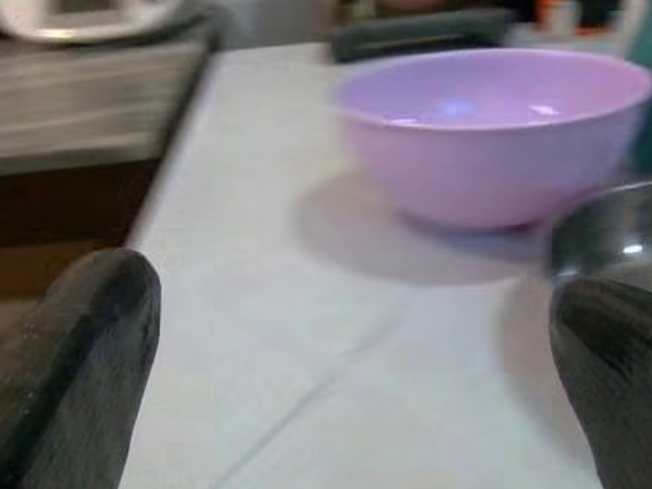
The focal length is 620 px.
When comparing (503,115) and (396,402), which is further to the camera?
(503,115)

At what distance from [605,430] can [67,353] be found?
0.233 ft

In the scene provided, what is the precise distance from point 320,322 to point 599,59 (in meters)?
0.196

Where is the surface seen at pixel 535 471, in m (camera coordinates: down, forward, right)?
(0.064, 0.173, 0.059)

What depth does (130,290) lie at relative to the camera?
0.086 meters

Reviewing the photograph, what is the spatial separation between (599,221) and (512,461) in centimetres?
11.1

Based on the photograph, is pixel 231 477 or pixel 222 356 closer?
pixel 231 477

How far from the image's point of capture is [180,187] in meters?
0.377

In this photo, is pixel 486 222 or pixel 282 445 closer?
pixel 282 445

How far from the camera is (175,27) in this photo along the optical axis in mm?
833

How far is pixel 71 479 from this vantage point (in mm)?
66

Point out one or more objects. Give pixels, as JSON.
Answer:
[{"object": "bowl", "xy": [492, 124]}]

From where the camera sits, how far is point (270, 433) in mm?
192

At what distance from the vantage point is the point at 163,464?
7.21 inches

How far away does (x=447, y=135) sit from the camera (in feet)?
0.771

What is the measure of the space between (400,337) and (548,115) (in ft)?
0.533

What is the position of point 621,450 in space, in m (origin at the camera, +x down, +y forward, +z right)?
(0.027, 0.082, 0.039)

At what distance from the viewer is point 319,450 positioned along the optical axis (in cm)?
18.4
